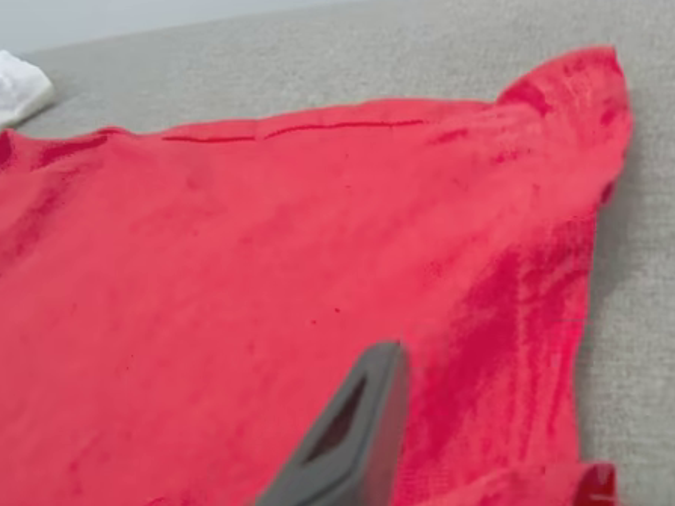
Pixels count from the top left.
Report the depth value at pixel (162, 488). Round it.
18 centimeters
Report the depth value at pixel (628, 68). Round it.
25 centimeters
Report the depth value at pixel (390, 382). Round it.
10 centimeters
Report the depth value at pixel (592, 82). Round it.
22 centimeters
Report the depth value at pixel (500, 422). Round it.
16 centimeters
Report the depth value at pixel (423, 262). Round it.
20 centimeters
